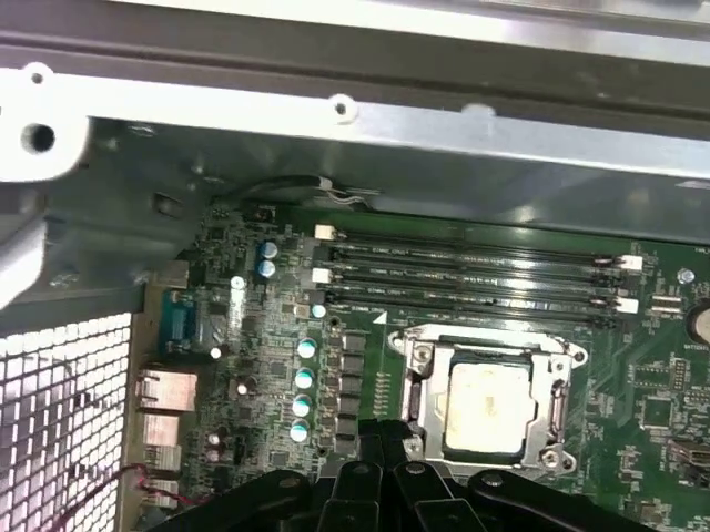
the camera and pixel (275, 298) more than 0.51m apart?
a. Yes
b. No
b
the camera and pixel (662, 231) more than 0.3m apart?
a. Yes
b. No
b
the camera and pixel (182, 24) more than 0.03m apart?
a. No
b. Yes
b
